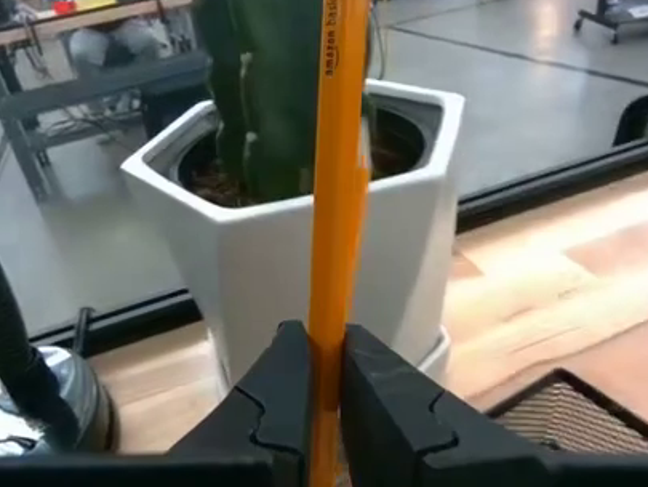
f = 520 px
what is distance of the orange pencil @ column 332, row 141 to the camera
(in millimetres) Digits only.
88
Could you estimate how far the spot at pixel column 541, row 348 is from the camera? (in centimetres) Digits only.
29.1
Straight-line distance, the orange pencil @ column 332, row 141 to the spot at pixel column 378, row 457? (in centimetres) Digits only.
5.0
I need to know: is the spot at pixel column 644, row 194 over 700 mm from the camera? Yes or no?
no
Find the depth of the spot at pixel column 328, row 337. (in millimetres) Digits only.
95
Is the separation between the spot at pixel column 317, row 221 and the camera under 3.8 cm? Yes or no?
no
